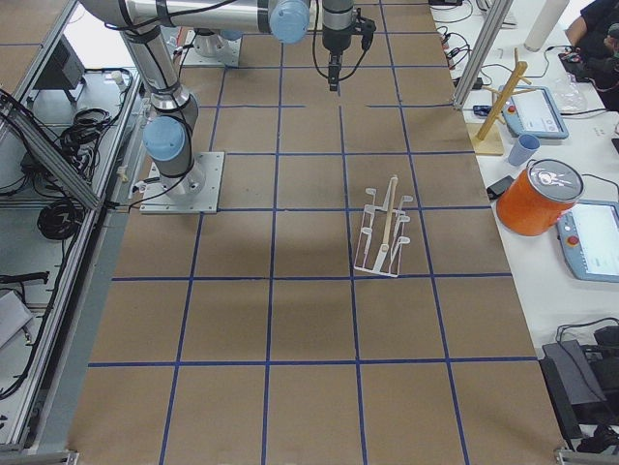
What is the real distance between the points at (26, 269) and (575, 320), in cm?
233.3
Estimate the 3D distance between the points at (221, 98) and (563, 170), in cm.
123.8
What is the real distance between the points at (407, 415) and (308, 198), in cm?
69.5
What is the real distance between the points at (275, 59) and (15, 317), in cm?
165.2
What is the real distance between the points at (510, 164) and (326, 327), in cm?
96.4
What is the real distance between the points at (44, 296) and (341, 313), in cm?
154.7
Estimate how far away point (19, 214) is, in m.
1.947
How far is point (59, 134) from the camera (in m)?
2.217
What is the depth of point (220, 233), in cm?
114.0
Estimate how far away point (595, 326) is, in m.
1.056
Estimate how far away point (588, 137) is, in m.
1.433
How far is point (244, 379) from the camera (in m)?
0.927
